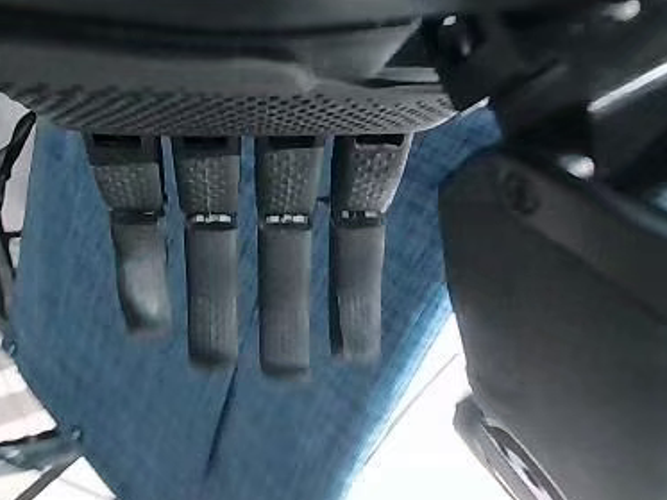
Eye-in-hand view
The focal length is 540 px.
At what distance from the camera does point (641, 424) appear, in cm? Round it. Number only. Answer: 7
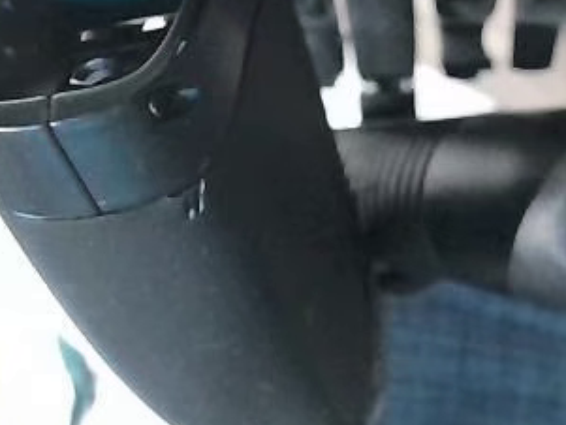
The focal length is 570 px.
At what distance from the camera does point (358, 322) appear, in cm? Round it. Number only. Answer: 8
